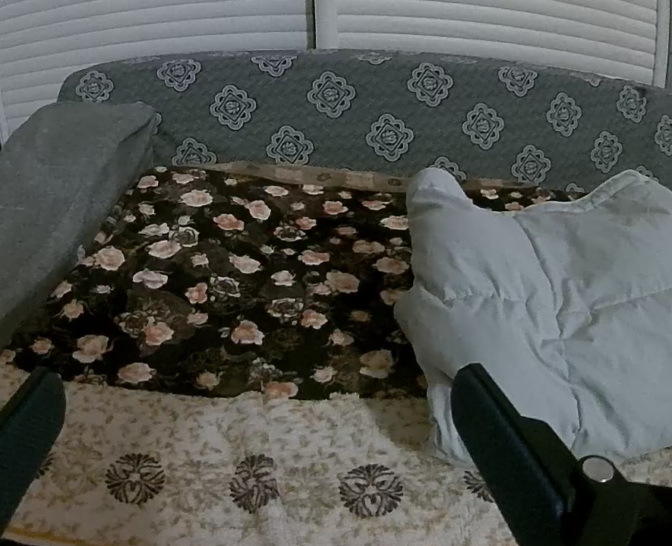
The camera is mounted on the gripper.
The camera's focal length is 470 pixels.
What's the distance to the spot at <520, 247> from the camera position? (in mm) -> 409mm or so.
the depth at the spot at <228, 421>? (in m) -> Approximately 0.391m.
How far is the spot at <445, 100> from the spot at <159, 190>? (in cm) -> About 54.6cm apart.
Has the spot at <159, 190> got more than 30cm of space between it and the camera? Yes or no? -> yes
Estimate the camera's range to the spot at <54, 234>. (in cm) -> Estimated at 51.6cm.
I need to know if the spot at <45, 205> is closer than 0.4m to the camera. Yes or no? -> no
